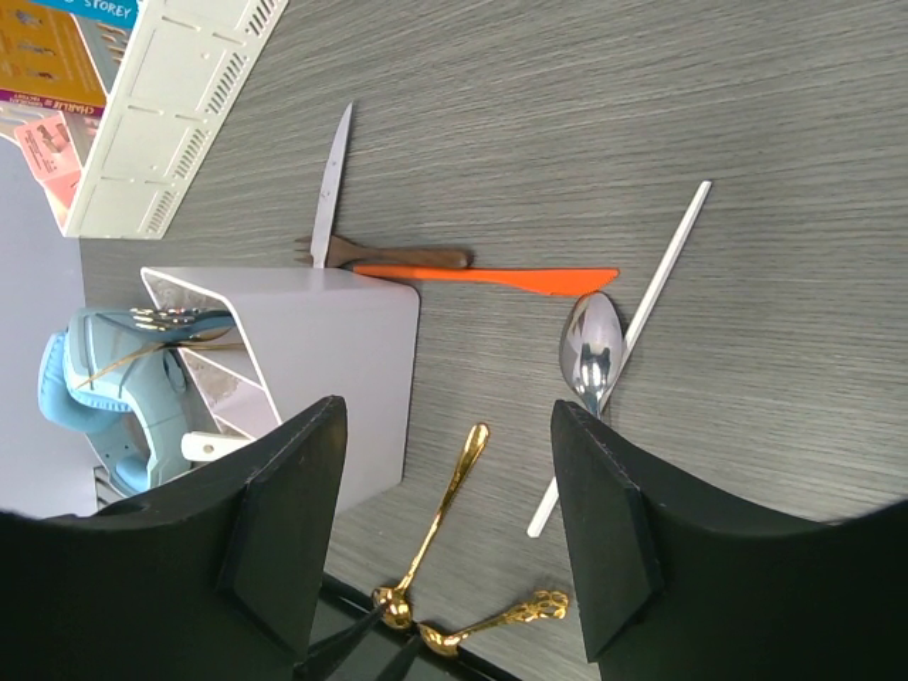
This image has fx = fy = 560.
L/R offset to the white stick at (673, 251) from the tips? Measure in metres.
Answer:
right by 0.102 metres
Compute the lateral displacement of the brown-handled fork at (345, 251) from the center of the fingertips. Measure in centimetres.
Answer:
left by 7.6 centimetres
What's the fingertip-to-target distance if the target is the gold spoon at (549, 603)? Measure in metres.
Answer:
0.225 metres
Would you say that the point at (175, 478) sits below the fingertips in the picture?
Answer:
yes
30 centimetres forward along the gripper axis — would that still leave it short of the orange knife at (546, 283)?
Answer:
no
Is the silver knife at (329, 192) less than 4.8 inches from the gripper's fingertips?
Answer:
no
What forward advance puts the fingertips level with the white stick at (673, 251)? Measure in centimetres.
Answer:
11.3 centimetres
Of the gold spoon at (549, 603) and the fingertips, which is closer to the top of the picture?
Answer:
the fingertips
